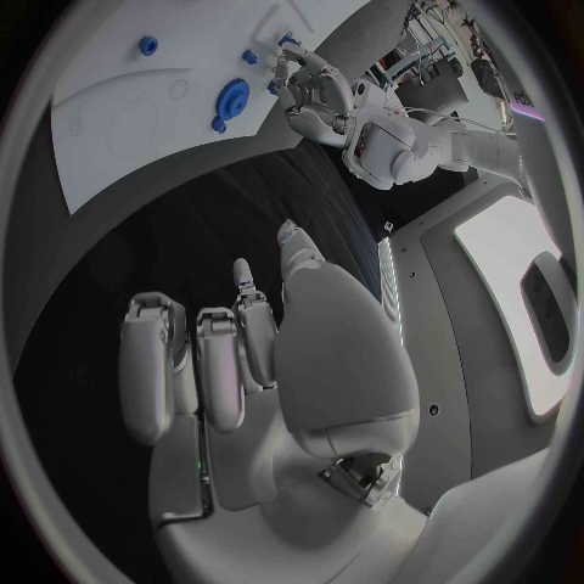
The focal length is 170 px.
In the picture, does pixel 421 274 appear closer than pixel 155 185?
No

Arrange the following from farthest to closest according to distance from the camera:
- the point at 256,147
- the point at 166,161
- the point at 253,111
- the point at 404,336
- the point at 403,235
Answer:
the point at 403,235
the point at 404,336
the point at 256,147
the point at 253,111
the point at 166,161

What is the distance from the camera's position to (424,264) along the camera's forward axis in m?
1.708

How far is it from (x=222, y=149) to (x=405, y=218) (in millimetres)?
3414

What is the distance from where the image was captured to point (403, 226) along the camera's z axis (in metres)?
2.625

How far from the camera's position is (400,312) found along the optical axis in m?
1.586

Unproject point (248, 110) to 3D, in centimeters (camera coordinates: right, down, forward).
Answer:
(-7.3, -27.5, 23.4)

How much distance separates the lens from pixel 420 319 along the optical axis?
1341mm

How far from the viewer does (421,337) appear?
4.014 ft

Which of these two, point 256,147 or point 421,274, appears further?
point 421,274

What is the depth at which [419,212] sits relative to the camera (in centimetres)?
236.3

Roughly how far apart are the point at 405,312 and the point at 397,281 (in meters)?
0.516

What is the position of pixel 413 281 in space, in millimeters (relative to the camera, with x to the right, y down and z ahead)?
(1580, -98, 1705)

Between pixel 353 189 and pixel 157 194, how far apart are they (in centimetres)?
313.2

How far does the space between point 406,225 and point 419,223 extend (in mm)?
275

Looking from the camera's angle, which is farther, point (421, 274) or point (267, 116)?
point (421, 274)

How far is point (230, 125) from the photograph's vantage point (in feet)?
0.770

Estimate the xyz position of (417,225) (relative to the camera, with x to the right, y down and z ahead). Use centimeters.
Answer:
(232.9, -93.9, 229.1)

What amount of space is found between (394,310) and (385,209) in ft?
5.933

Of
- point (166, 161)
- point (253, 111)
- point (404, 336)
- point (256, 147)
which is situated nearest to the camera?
point (166, 161)

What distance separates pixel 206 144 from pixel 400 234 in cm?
331.0

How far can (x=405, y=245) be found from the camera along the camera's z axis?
2.262m

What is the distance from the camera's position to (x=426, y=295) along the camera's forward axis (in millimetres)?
1442
